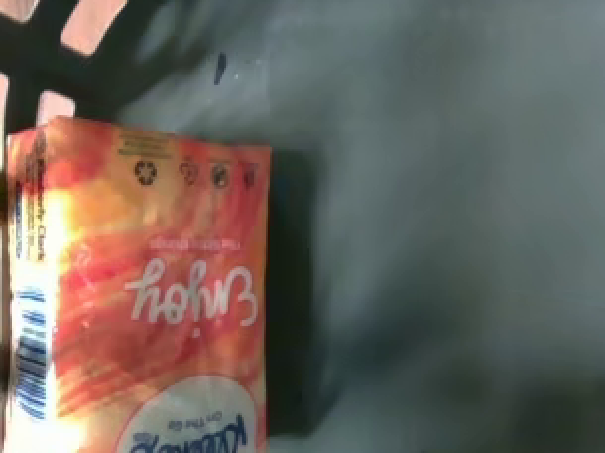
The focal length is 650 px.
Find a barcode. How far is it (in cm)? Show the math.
Pixel: (32, 378)
Edge pixels: (32, 289), (32, 418)
Size in the image = 418 - 289 = 129 px
True size: about 2.3 cm
Distance = focal length * true size / size in the image = 650 * 2.3 / 129 = 11.6 cm
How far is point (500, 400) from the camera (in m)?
0.145
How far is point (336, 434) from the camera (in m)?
0.153
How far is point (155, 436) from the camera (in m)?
0.123
